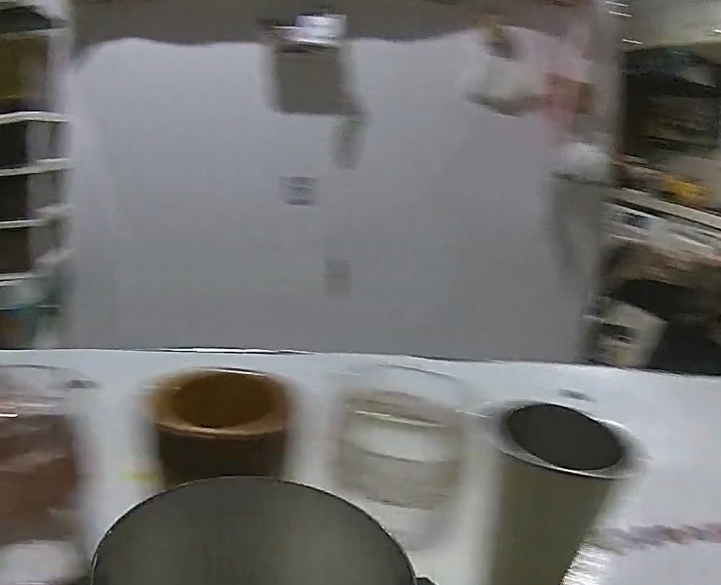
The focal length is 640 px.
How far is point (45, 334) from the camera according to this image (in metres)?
1.039

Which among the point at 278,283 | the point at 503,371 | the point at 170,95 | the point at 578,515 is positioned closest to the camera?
the point at 578,515

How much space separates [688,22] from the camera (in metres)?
2.498

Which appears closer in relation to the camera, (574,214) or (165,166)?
(165,166)

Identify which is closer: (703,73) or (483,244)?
(483,244)

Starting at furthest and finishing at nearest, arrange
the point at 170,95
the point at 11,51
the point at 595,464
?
the point at 170,95
the point at 11,51
the point at 595,464

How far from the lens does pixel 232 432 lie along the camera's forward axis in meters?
0.242

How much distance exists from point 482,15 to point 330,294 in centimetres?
66.4

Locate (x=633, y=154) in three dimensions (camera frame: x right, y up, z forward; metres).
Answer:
(1.610, 0.872, 3.490)

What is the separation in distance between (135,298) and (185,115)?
1.251 feet

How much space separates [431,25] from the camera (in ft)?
3.932

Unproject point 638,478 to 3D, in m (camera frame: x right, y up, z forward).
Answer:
(0.237, -0.141, 0.486)

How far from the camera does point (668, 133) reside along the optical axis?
10.736 feet

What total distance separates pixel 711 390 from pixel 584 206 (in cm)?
66.7

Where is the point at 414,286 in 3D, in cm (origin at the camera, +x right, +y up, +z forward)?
(11.0, 1.3, 131.8)

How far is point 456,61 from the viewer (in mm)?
1222

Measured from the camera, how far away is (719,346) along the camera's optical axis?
1.379 m

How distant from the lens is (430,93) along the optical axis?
4.039 feet

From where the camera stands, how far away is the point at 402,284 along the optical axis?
1313 millimetres

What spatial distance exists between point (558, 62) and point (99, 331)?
1.099 m

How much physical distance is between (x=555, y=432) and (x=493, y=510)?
57mm

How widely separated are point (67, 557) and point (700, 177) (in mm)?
3455

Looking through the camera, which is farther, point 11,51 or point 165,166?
point 165,166
